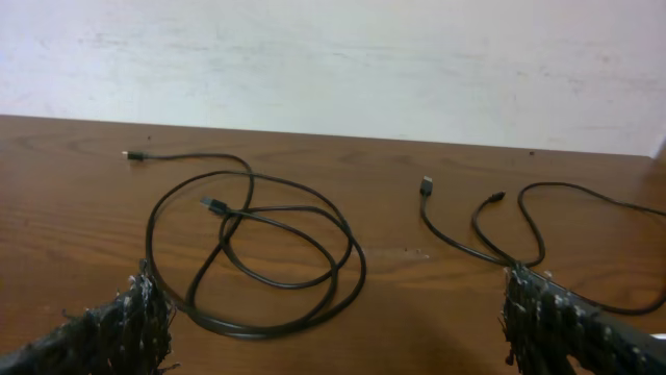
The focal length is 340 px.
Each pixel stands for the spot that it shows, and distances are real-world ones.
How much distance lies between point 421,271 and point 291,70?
39.0 centimetres

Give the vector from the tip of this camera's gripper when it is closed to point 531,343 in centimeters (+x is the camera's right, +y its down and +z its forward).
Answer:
(4.7, 0.2, -1.6)

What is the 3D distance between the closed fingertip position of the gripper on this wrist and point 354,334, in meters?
0.197

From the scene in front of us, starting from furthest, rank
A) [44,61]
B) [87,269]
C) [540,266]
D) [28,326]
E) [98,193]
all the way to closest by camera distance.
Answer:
[44,61], [98,193], [540,266], [87,269], [28,326]

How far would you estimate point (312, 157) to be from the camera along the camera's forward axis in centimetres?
53.5

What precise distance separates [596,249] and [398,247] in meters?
0.229

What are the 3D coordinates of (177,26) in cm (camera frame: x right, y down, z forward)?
(-24.2, -25.2, 53.1)

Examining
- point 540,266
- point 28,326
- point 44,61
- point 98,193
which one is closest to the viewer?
point 28,326

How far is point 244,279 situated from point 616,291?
1.191ft

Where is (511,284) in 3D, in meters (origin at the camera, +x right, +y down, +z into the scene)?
(0.048, 0.026, 0.089)

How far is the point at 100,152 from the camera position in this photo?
1.706ft

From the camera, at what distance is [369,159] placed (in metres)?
0.537

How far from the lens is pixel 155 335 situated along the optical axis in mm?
91

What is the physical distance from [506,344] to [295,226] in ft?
0.757

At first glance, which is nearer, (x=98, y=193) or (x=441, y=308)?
(x=441, y=308)

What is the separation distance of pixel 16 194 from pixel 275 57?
39.8 centimetres

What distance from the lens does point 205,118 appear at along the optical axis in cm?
60.9

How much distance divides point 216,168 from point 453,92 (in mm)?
405

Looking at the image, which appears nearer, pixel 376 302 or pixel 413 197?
pixel 376 302

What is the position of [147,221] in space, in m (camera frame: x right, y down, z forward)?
(-0.208, 0.040, 0.383)

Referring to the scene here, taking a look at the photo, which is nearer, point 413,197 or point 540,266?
point 540,266

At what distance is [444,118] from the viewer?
23.44 inches

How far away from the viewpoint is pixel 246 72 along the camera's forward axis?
1.852 feet

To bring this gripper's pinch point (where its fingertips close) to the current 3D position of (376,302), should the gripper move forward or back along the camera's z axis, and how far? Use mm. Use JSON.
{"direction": "forward", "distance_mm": 205}

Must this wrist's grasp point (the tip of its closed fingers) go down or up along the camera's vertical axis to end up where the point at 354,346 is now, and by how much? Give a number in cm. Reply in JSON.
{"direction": "down", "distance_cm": 9.0}

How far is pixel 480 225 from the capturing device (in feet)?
1.335

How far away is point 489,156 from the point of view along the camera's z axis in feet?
1.867
